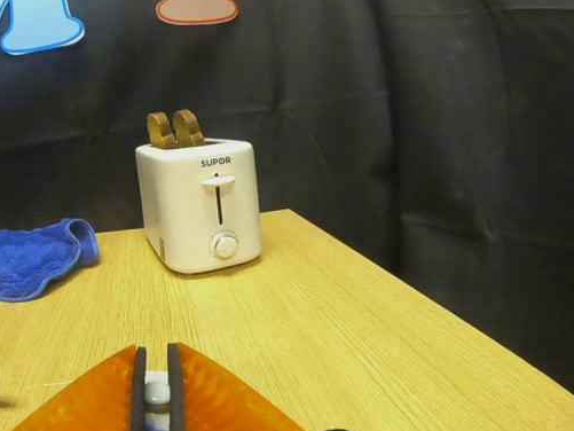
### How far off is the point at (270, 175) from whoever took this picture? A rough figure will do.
Roughly 72 centimeters.

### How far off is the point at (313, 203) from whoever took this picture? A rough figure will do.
Roughly 72 centimeters.

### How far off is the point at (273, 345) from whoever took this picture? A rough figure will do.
Roughly 29 centimeters.

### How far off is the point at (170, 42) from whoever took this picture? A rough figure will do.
Roughly 56 centimeters.

